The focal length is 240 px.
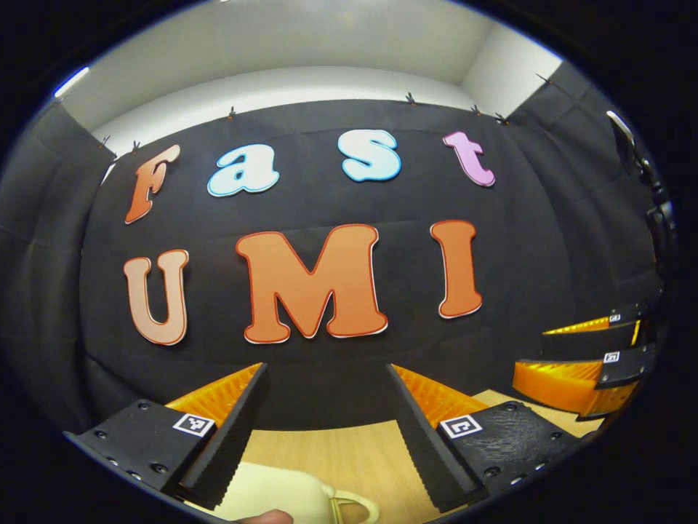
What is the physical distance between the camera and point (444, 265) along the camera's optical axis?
1.972ft

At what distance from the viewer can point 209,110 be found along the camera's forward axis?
70.1 centimetres

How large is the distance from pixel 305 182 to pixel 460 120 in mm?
719

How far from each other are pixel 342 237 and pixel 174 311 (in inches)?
21.27

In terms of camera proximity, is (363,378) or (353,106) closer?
(363,378)

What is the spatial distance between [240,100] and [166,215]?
0.675m

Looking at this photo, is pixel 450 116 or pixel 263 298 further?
pixel 450 116

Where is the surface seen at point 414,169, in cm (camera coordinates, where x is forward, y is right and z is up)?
(65.1, 20.8, 32.5)

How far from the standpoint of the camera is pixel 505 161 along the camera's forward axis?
0.654 meters

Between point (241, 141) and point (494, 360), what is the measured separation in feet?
3.798

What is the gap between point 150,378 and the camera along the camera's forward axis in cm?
48.7

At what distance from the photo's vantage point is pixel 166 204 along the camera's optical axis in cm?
58.2

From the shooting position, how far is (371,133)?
66.1cm

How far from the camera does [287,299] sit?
21.65 inches

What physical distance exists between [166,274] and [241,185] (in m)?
0.380

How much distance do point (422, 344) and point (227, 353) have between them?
1.739 ft

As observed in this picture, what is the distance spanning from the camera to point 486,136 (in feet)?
2.262

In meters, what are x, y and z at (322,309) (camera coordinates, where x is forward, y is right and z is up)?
(0.550, -0.063, -0.131)

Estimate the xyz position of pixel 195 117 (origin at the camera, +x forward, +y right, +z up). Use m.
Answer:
(0.693, -0.677, 0.767)

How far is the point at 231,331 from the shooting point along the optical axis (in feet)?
1.749
